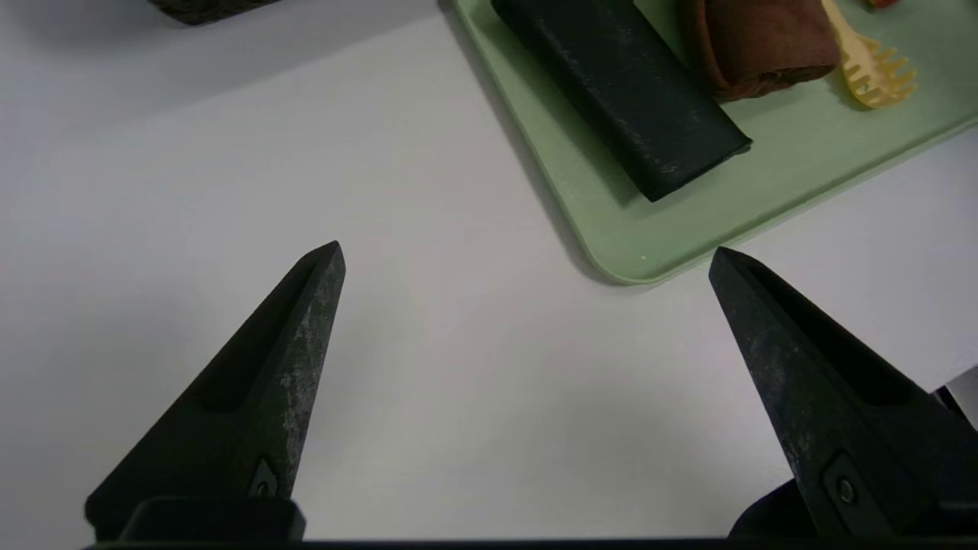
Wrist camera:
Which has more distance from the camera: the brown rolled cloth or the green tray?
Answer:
the green tray
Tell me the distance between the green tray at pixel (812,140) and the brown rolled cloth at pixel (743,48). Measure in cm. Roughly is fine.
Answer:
10 cm
